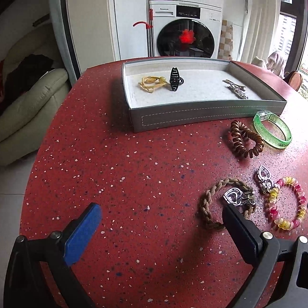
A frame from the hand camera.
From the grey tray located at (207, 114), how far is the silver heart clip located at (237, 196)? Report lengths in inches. 4.4
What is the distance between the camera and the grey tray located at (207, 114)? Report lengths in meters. 0.178
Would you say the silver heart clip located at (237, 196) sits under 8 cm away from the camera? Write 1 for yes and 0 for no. 0
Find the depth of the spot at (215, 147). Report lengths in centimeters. 16.2
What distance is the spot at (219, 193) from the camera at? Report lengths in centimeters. 12.6
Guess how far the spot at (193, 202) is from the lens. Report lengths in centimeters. 12.4
